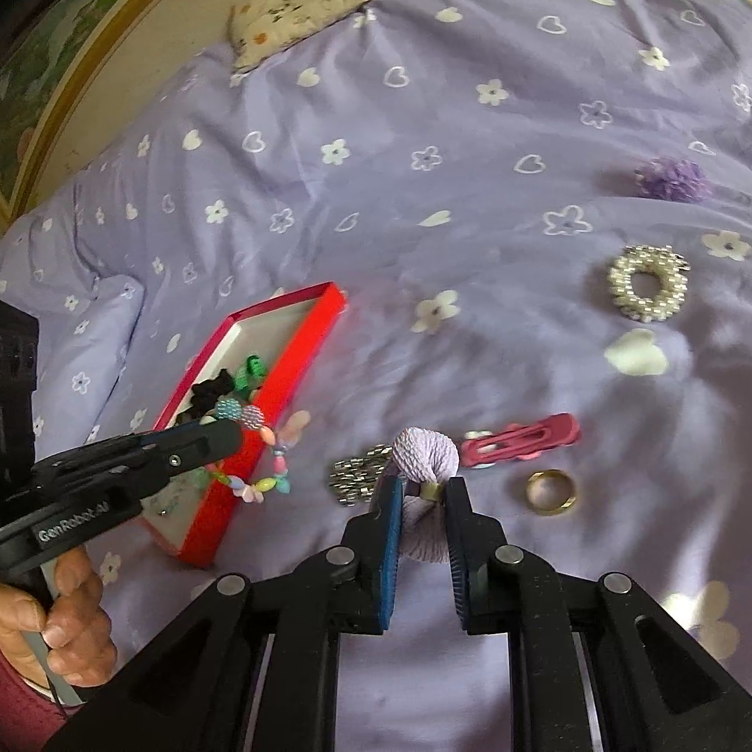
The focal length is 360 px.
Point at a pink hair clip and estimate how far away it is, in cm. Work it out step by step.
Position in the image: (520, 439)
Opposite edges: (515, 423), (523, 460)
Size in the image = √((523 - 515)² + (460 - 423)²) = 38 px
True size ≈ 1.9 cm
Depth = focal length · true size / size in the image = 360 · 1.9 / 38 = 18.0 cm
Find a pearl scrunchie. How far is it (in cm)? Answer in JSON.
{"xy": [648, 282], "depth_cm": 19.6}
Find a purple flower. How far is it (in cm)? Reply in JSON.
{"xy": [672, 180], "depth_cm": 22.2}
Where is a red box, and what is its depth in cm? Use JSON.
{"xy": [294, 366], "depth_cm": 29.7}
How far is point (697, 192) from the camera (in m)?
0.216
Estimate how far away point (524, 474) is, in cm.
16.6
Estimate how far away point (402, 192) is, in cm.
42.0
